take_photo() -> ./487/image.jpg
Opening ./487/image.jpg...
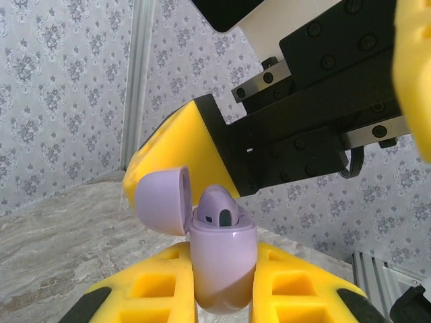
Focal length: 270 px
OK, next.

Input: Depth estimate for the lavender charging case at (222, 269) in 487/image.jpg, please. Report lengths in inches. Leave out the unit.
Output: 2.7
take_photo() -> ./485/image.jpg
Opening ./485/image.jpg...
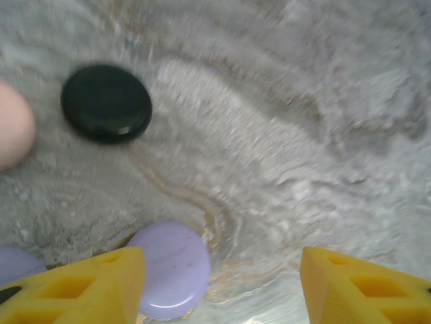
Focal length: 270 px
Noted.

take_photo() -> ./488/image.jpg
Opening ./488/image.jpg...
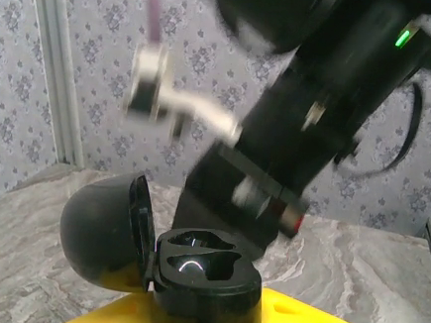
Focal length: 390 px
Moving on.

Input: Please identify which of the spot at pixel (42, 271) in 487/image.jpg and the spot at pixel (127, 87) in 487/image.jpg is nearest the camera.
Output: spot at pixel (42, 271) in 487/image.jpg
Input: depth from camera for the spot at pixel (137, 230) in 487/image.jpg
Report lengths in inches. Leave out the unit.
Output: 23.1
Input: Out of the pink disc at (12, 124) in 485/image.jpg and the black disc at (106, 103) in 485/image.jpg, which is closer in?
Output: pink disc
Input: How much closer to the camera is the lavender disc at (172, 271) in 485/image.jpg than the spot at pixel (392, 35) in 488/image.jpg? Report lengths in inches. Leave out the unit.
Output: 2.3
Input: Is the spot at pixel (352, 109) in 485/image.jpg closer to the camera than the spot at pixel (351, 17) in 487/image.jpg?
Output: no
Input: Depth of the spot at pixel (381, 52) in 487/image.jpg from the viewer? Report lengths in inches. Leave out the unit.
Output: 3.9
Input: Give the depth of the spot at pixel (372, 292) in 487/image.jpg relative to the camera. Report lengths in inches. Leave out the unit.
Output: 21.8
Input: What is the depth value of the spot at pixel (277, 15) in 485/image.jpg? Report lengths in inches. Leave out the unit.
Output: 10.8
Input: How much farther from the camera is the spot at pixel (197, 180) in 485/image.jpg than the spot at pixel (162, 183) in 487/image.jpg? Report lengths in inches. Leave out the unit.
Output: 4.2
